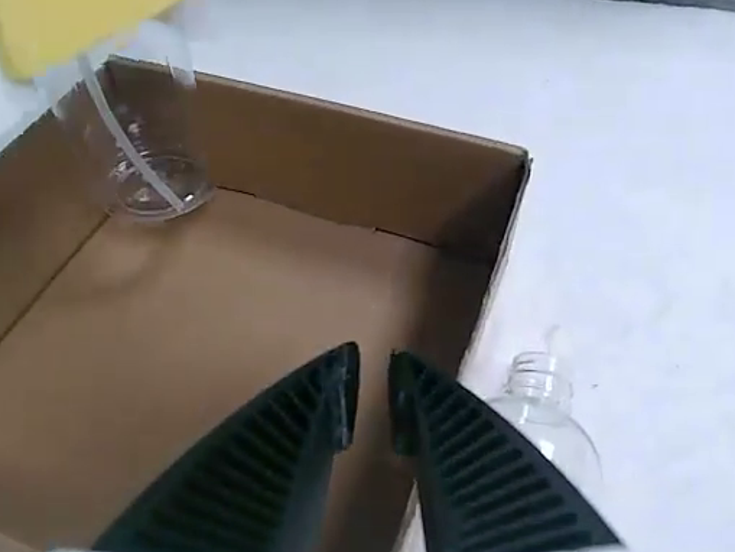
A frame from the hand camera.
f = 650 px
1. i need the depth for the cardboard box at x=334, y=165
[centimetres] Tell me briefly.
Close to 25.0 centimetres.
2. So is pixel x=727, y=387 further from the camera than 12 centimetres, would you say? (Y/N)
Y
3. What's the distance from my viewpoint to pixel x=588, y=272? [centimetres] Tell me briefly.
26.4 centimetres from the camera.
